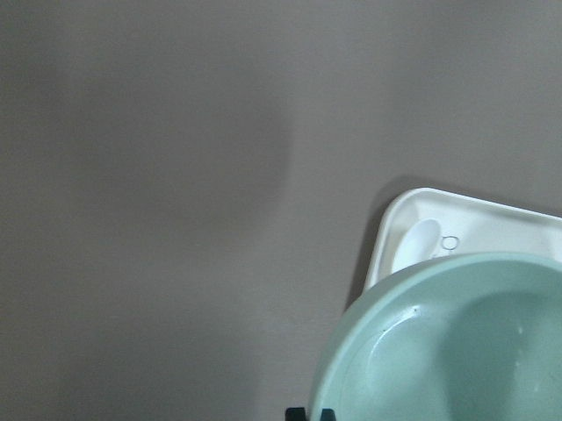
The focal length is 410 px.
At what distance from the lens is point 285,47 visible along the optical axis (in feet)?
0.893

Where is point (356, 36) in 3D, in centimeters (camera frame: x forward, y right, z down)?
(28.8, 5.3, -12.5)

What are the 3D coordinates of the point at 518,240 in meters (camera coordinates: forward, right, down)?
(0.376, 0.219, 0.026)

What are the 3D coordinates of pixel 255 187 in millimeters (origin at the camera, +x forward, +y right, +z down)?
(281, -18, -18)

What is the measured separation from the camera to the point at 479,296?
0.193 metres

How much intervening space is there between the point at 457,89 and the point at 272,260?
7.91 inches

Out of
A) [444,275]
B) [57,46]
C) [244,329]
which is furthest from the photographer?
[244,329]

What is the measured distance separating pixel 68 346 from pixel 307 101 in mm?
223

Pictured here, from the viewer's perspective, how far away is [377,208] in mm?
318

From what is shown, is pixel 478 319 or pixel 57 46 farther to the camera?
pixel 57 46

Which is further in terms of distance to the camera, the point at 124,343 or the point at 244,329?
the point at 244,329

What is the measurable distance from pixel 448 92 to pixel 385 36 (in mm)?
71

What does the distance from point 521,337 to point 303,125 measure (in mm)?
181

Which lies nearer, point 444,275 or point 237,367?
point 444,275

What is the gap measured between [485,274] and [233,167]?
0.537 ft

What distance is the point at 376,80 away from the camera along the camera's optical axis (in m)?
0.300

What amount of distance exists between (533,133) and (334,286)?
229mm

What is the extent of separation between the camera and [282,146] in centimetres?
28.3

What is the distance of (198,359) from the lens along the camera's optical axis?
28.9 cm

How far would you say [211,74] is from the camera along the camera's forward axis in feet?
0.847

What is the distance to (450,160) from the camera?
335 millimetres

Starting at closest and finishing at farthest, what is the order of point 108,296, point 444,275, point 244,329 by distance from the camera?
point 444,275
point 108,296
point 244,329

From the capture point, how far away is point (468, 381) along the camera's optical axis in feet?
0.657
